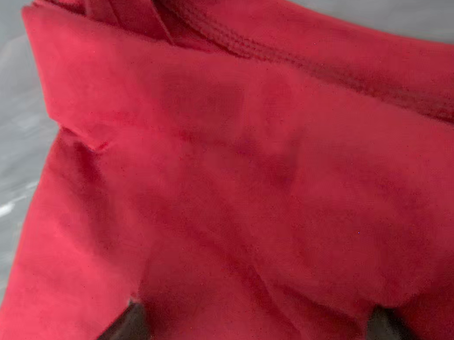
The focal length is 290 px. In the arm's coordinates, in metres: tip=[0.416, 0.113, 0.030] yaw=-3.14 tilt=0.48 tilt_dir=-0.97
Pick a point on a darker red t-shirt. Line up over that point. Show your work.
Darker red t-shirt: pixel (295, 169)
Where the gripper would land: (257, 314)
Error right in the picture ≈ 0.012 m
Error up in the picture ≈ 0.045 m
Picture right, in the arm's axes = (cos(yaw), sin(yaw)) = (cos(-3.14), sin(-3.14)) = (-1.000, -0.002)
Picture up, in the arm's axes = (-sin(yaw), cos(yaw)) = (0.002, -1.000)
Move = error right · picture right + error up · picture up = 0.012 · (-1.000, -0.002) + 0.045 · (0.002, -1.000) = (-0.012, -0.045) m
Goal = tip + move = (0.416, 0.113) + (-0.012, -0.045) = (0.404, 0.068) m
Length of the move = √((-0.012)² + (-0.045)²) = 0.047 m
Already lined up (within 0.02 m)? 0.047 ≥ 0.02, so no
